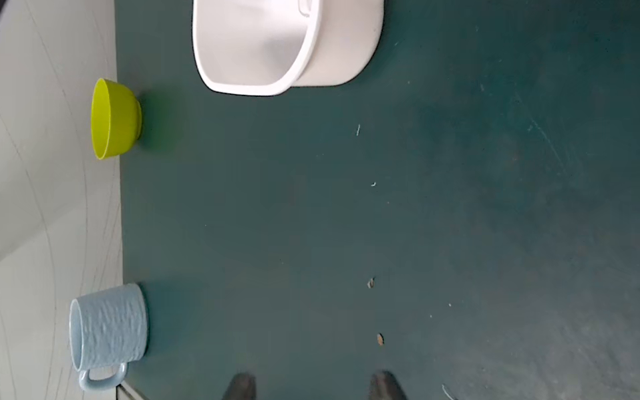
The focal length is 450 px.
> How much more distant from the viewpoint is the surface at [172, 366] than the green mat at [550, 170]? [cm] No need to be exact.
Looks like 36cm.
> Estimate how far from the lens the surface at [184, 375] is. [cm] No need to be exact.
It's about 54cm away.
> please estimate depth for the blue mug at [107, 329]
[cm] No need to be exact.
62cm or so.
> Is the camera closer to the surface at [629, 372] than to the surface at [377, 145]?
Yes.
> What's the range from the camera to the surface at [143, 251]? [cm] No need to be exact.
65cm from the camera.
> The surface at [191, 336] or the surface at [554, 388], farther from camera?
The surface at [191, 336].
> what's the real distance the blue mug at [107, 329] to the surface at [377, 145]
[cm] No need to be exact.
It comes to 50cm.
